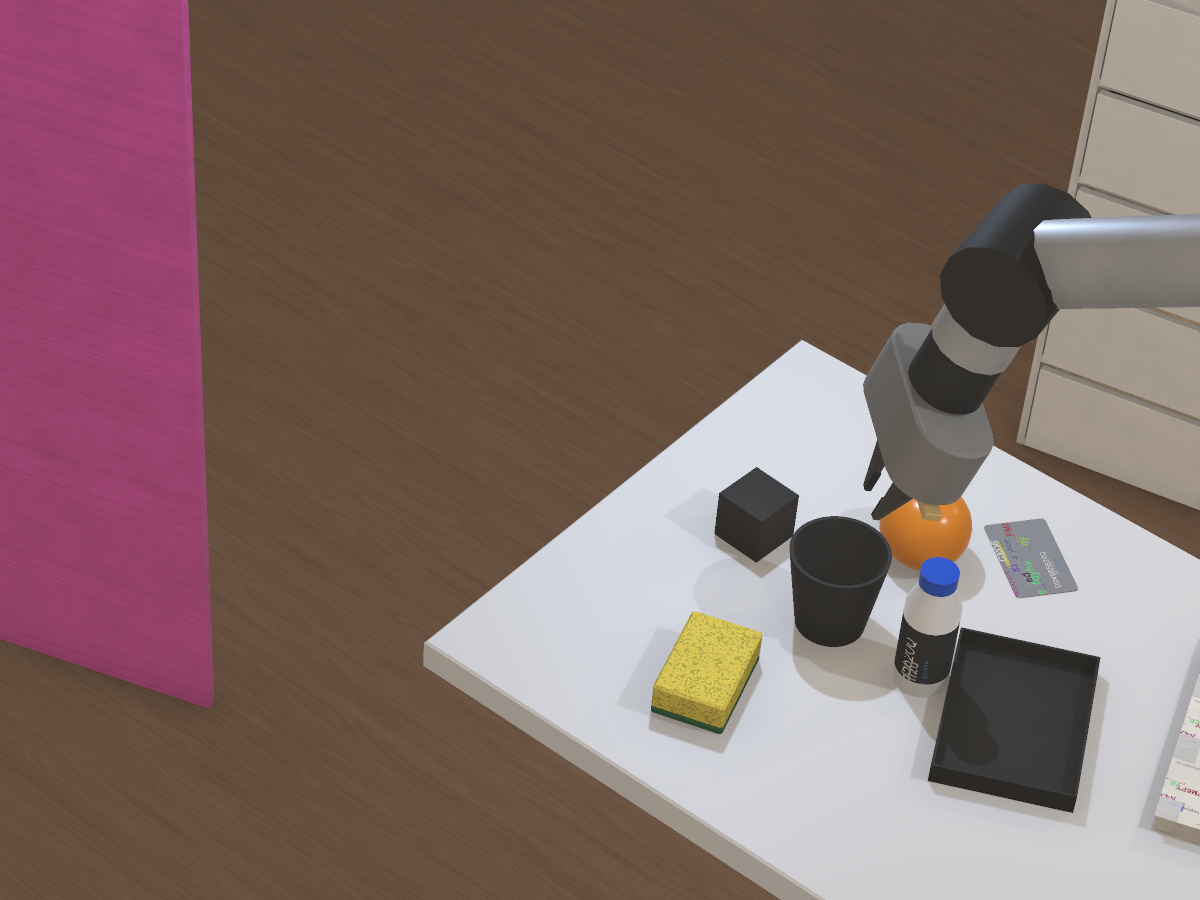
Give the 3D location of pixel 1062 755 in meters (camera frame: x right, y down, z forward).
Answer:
(0.356, 0.235, 2.338)

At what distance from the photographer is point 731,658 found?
7.729ft

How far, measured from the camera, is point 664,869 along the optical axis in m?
3.401

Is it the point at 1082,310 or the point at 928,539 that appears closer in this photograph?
the point at 928,539

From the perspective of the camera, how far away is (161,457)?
329.0 cm

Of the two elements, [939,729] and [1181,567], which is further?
[1181,567]

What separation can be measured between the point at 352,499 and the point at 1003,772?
5.331 feet

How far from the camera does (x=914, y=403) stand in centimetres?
193.0

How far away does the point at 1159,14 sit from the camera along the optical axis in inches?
136.59

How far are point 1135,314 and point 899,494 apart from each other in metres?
1.828

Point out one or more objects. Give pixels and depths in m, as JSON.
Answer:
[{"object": "sponge", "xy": [706, 672], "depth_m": 2.343}, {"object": "bottle", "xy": [929, 630], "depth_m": 2.329}]

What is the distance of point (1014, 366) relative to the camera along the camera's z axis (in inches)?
160.67

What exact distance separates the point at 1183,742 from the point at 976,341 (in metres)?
0.576

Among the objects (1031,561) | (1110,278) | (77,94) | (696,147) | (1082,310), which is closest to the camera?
(1110,278)

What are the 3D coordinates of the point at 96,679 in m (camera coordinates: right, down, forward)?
(-0.590, 0.269, 3.562)

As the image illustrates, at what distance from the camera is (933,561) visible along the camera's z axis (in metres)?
2.323

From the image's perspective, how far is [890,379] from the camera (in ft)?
6.436

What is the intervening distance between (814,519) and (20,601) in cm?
141.6
